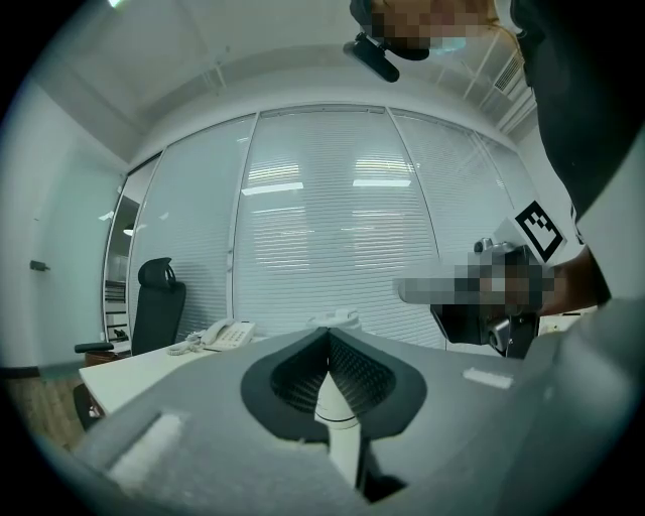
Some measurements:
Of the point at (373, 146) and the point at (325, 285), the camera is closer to the point at (325, 285).
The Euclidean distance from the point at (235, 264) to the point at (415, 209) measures 1016 mm.
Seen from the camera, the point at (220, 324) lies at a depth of 521 mm.
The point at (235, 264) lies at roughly 701 mm from the camera.
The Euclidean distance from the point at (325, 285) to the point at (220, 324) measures 485 mm.
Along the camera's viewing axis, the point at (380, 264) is 711 mm out.
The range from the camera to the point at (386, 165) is 824 mm.
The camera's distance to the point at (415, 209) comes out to 770 mm.
